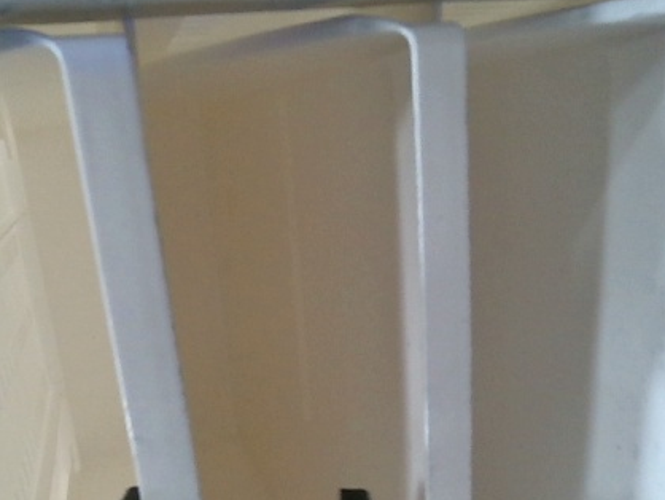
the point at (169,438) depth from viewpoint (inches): 4.5
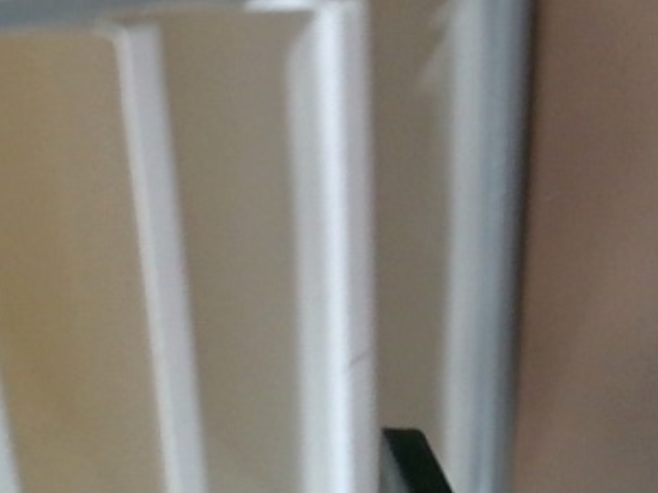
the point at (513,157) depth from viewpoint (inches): 13.5
